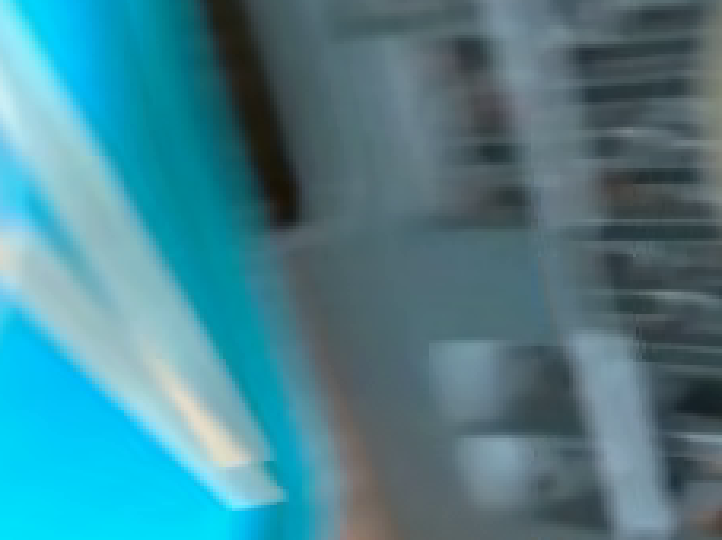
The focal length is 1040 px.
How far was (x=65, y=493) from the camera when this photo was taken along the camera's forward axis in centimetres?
26.5

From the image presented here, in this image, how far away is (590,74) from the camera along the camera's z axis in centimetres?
40.0

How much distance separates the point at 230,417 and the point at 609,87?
20.9cm

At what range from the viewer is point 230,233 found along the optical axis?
284 millimetres

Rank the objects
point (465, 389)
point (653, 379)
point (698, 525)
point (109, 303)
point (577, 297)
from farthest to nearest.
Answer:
point (653, 379), point (698, 525), point (465, 389), point (109, 303), point (577, 297)

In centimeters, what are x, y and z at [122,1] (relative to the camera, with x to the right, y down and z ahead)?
(-5.6, -6.5, 26.6)

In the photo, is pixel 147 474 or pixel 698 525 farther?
pixel 698 525

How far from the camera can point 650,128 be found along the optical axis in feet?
1.379

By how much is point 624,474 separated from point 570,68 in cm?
18.0

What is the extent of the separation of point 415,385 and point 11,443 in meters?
0.110

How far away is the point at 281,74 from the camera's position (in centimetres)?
28.4

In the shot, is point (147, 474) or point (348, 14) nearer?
point (348, 14)

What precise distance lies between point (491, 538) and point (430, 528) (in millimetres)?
24

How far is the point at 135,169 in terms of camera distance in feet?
0.905

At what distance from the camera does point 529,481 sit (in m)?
0.302

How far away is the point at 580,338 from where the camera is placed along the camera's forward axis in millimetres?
257

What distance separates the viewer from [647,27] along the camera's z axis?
1.384ft

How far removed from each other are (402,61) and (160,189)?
0.071 meters

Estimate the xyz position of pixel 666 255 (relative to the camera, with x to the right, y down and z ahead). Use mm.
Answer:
(126, -6, 414)

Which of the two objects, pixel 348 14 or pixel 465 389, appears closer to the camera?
pixel 348 14

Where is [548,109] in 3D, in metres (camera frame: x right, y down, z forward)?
(0.044, -0.037, 0.237)

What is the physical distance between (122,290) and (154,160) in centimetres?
3.4

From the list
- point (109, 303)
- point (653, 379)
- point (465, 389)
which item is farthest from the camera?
point (653, 379)
